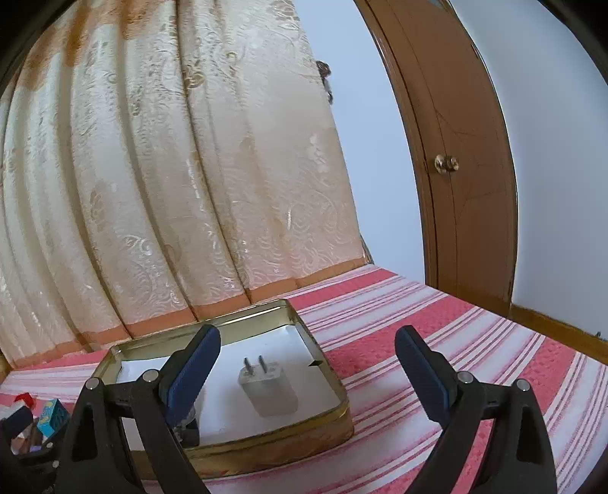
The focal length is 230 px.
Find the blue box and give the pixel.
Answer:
(51, 416)

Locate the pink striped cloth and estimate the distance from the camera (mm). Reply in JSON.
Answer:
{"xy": [437, 323], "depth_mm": 259}

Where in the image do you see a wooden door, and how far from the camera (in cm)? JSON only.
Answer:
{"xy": [456, 163], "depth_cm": 54.2}

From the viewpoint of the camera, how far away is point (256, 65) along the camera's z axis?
0.302 m

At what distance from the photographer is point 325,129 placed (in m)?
0.379

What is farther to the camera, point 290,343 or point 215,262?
point 215,262

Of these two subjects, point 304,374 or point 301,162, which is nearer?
point 304,374

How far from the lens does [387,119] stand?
0.516m

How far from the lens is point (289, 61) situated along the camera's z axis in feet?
1.018

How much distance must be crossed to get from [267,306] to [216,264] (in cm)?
14.2

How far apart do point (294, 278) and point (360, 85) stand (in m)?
0.522

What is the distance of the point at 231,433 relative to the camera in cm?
16.1

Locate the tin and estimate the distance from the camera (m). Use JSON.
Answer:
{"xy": [296, 437], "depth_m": 0.126}

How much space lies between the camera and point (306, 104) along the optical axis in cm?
35.2

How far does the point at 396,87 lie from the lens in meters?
0.498

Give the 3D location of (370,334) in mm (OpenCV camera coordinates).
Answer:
(81, 92, 278)

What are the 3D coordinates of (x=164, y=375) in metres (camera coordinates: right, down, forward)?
(-0.052, 0.042, 0.067)

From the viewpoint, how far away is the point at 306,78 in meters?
0.331

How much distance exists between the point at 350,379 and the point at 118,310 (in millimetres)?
436

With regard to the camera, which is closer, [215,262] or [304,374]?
[304,374]

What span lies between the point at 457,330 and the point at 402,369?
9.4cm
